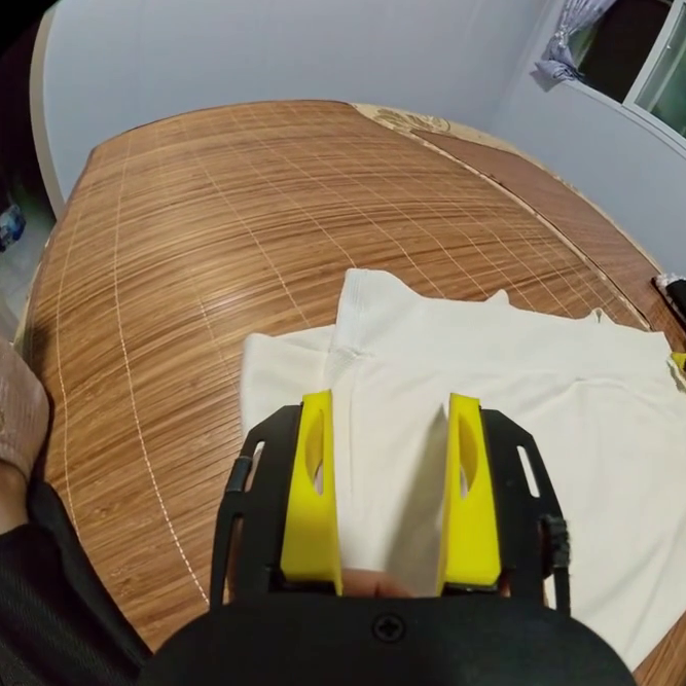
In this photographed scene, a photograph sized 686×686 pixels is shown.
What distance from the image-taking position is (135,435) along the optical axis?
0.162m

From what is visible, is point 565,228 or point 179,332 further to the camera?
point 565,228

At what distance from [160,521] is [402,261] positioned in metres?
0.304

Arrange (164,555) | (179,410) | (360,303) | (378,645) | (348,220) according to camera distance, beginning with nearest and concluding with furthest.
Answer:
(378,645) → (164,555) → (179,410) → (360,303) → (348,220)

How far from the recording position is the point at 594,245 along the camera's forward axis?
20.75 inches

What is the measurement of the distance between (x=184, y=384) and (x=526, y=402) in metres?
0.264

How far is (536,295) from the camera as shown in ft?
1.034

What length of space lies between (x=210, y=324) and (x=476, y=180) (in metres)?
0.624

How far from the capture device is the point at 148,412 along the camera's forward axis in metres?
0.173

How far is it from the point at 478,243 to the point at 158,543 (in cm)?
45.2

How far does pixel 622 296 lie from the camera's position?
399 mm

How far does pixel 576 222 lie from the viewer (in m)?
0.595

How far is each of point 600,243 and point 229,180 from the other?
0.839 m

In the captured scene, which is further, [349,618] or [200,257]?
[200,257]

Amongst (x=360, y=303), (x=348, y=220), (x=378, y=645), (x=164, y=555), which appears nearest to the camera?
(x=378, y=645)

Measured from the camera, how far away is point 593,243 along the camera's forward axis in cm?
53.6

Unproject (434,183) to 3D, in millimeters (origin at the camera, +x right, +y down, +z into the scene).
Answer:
(154, -298, 483)

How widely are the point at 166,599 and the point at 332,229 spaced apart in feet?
1.158

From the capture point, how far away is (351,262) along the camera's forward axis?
0.289 metres

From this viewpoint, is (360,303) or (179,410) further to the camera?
(360,303)

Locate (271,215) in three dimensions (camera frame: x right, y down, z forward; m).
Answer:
(-0.087, -0.151, 0.331)

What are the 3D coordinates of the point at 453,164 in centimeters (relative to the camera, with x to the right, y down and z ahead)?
(24.0, -44.2, 60.8)

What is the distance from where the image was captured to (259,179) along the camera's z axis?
399mm
